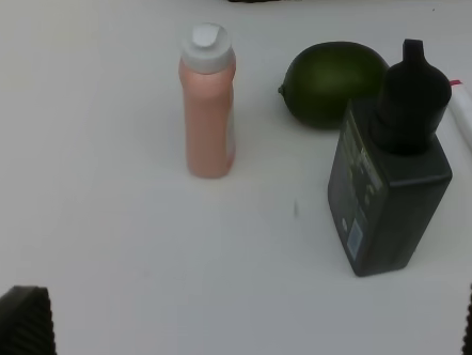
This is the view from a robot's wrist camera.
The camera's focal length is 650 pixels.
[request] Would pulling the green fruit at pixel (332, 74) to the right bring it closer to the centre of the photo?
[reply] no
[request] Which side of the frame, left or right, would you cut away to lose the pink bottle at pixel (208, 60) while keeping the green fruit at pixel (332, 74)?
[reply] left
